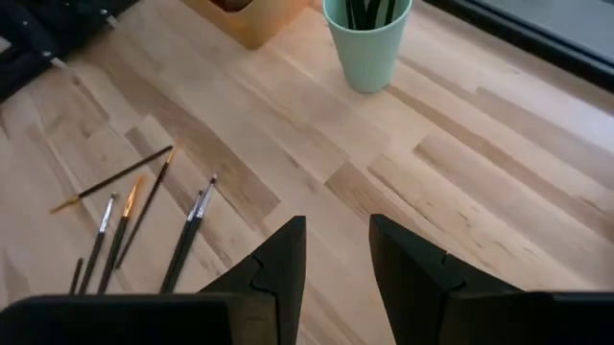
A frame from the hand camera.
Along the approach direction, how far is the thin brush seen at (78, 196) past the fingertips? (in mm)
253 millimeters

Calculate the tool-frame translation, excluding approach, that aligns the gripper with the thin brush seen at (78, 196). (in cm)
30.5 centimeters left; 10.8 centimeters down

